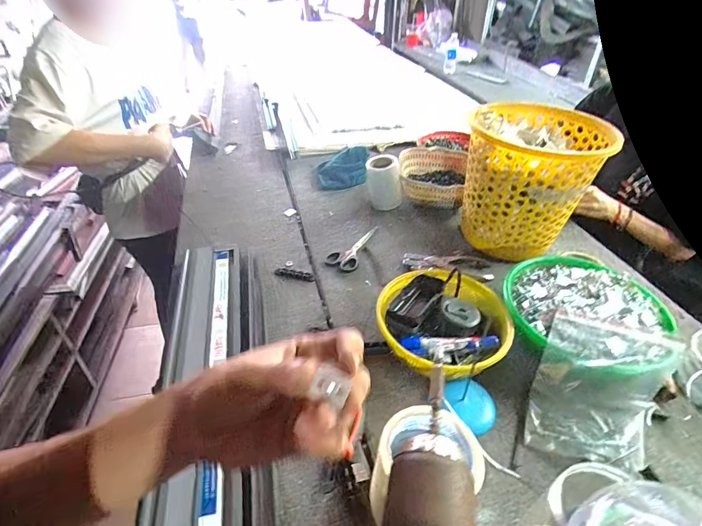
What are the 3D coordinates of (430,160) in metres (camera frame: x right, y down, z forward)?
(0.216, -0.278, 1.047)

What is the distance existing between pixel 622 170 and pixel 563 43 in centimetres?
148.8

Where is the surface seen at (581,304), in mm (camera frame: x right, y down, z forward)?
(328, 60, 545)

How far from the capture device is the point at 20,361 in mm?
1273

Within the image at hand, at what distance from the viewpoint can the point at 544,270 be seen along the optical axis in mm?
647

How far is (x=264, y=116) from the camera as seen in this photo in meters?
1.56

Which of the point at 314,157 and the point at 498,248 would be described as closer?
the point at 498,248

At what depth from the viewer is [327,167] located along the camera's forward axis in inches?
41.29

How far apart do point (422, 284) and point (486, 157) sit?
0.26 m

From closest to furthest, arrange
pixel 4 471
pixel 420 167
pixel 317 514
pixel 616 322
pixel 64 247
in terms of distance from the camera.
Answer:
pixel 4 471 < pixel 317 514 < pixel 616 322 < pixel 420 167 < pixel 64 247

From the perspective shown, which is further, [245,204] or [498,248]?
[245,204]

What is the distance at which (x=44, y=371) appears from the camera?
1299 mm

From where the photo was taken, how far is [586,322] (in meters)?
0.53

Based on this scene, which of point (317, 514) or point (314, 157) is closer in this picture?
point (317, 514)

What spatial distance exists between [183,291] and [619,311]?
75.4cm

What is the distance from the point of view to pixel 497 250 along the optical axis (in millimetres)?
773

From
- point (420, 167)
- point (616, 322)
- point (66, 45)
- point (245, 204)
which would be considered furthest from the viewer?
point (420, 167)

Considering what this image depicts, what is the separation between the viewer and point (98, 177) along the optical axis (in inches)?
40.74

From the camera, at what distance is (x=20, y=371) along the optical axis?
1.28 m

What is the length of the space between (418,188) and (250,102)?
0.94m

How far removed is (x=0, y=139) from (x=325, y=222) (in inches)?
62.08

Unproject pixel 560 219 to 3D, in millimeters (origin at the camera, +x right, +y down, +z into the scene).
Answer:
(383, -79, 702)

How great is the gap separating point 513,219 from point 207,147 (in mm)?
920
